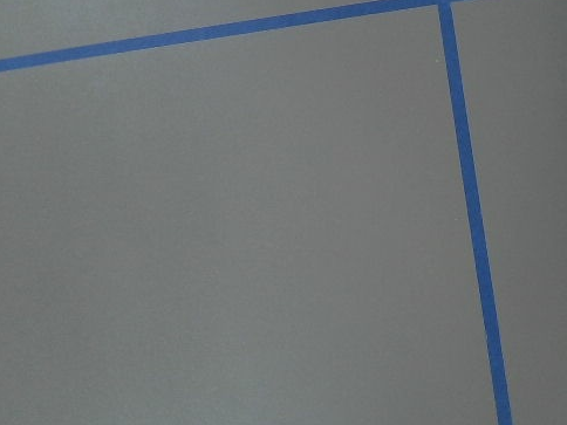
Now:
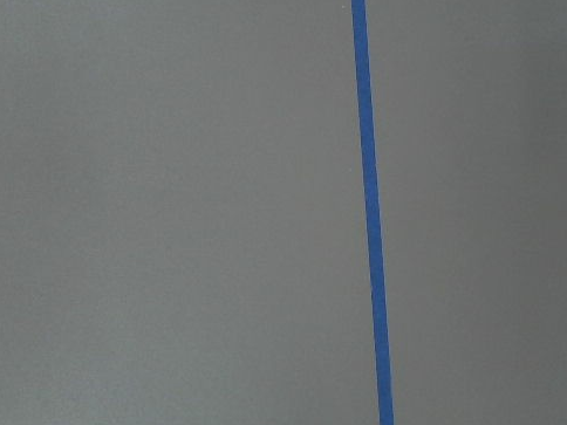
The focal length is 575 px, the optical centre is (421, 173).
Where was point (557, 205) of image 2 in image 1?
out of view
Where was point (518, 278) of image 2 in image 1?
out of view
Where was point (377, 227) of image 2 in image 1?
[487, 275]
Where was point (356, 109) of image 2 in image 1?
[457, 160]
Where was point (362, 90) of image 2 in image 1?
[462, 141]
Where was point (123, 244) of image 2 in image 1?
[247, 305]
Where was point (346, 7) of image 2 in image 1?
[440, 61]
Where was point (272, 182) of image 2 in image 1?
[381, 237]
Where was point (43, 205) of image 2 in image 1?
[173, 272]
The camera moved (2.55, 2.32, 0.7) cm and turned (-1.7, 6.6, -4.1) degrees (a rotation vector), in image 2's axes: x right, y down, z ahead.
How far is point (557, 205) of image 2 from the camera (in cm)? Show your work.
In image 1: out of view, so can't triangulate
Depth: about 41.0 cm
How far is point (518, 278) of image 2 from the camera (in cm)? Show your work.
In image 1: out of view, so can't triangulate
Depth: about 40.6 cm
